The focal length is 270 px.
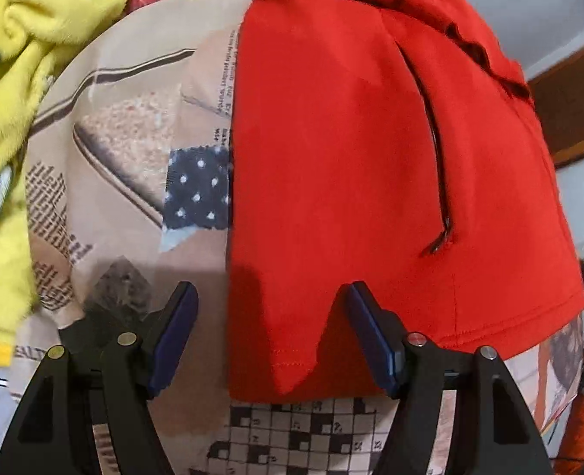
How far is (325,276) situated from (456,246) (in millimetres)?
70

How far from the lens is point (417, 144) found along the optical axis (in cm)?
12.3

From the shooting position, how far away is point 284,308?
0.348 feet

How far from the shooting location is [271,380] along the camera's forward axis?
0.101m

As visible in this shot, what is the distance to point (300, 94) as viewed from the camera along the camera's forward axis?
12.6 cm

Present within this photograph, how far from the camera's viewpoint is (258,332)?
0.104m

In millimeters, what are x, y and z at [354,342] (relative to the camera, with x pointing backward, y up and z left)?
(-106, -45, -27)

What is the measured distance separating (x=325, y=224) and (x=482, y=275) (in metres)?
0.090

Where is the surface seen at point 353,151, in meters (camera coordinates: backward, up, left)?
(-0.123, 0.042, -0.030)

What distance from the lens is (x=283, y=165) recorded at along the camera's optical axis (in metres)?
0.117

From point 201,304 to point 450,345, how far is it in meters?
0.116

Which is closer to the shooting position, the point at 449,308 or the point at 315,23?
the point at 449,308

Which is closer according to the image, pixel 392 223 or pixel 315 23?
pixel 392 223

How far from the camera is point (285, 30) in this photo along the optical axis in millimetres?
133

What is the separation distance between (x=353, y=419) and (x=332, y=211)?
0.322 feet

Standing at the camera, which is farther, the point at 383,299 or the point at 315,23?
the point at 315,23

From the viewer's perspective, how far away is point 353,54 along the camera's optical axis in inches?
5.39
